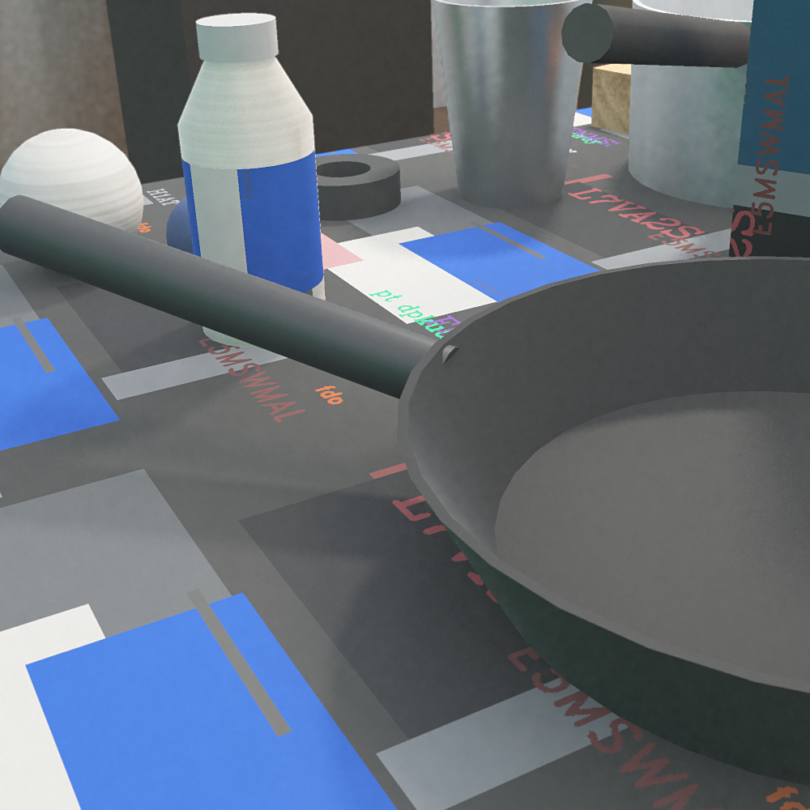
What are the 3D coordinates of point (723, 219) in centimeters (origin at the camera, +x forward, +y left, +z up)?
(59.7, -16.4, 9.6)

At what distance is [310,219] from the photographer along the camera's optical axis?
464 mm

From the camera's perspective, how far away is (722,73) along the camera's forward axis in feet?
1.920

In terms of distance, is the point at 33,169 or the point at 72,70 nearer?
the point at 33,169

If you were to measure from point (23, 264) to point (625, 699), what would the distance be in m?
0.415

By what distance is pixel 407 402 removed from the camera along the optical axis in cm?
32.5

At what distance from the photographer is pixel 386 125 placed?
6.995 feet

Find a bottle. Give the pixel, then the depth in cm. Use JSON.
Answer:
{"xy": [250, 160], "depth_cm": 43.8}

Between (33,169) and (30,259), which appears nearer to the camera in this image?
(30,259)

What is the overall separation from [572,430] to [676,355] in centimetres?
5.2

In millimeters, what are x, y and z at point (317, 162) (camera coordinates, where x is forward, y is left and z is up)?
(650, 49, 136)

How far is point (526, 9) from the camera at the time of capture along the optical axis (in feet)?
1.858

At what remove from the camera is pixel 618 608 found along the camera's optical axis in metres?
0.305

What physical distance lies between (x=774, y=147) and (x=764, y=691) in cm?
30.1

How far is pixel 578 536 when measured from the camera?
33.6cm

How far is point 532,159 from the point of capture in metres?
0.611

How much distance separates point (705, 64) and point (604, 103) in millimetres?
232

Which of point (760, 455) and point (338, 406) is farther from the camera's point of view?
point (338, 406)
